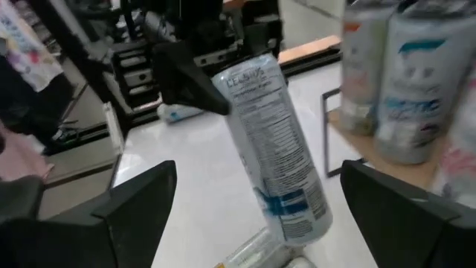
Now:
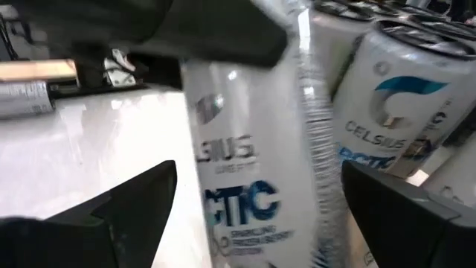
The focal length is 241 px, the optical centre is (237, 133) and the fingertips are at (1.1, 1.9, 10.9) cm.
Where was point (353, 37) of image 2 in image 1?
[384, 21]
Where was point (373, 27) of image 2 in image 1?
[394, 11]
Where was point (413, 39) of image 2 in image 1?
[420, 12]
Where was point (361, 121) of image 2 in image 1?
[396, 77]
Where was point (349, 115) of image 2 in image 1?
[389, 74]
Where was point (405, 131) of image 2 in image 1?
[433, 78]
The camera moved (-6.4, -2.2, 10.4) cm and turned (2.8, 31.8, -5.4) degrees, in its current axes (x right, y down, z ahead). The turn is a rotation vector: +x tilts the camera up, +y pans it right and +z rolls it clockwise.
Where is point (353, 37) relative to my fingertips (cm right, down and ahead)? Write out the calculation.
Same point in image 1: (384, 21)
Lens distortion: small
Corrected for the turn = (384, 21) rotated by (-2.8, -31.8, 5.4) degrees = (242, 57)
Parallax in x = 242 − 353 = -111 px
Pixels from centre = 242 − 237 = 5 px
Depth = (focal length × move right − pixels from centre × move ahead) ÷ parallax = (241 × (-6.4) − 5 × 10.4) ÷ (-111) = (-1542.4 − 52) ÷ (-111) = -1594.4 ÷ (-111) = 14.4 cm
Right of the camera = (x − centre x) × depth ÷ focal length = (353 − 237) × 14.4 ÷ 241 = 6.9 cm
Down from the camera = (y − centre y) × depth ÷ focal length = (37 − 133) × 14.4 ÷ 241 = -5.7 cm
From the fingertips = (right, down, depth) − fingertips = (6.9, -5.7, 14.4) − (1.1, 1.9, 10.9) = (5.8, -7.6, 3.5) cm
Would the fingertips close on that exact spot? no
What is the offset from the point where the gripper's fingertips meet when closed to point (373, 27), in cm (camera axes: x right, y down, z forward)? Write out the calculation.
Same point in image 1: (394, 11)
Lens distortion: small
Corrected for the turn = (394, 11) rotated by (-2.8, -31.8, 5.4) degrees = (249, 51)
Parallax in x = 249 − 373 = -124 px
Pixels from centre = 249 − 237 = 12 px
Depth = (focal length × move right − pixels from centre × move ahead) ÷ parallax = (241 × (-6.4) − 12 × 10.4) ÷ (-124) = (-1542.4 − 124.8) ÷ (-124) = -1667.2 ÷ (-124) = 13.4 cm
Right of the camera = (x − centre x) × depth ÷ focal length = (373 − 237) × 13.4 ÷ 241 = 7.6 cm
Down from the camera = (y − centre y) × depth ÷ focal length = (27 − 133) × 13.4 ÷ 241 = -5.9 cm
From the fingertips = (right, down, depth) − fingertips = (7.6, -5.9, 13.4) − (1.1, 1.9, 10.9) = (6.5, -7.8, 2.5) cm
Would the fingertips close on that exact spot? no
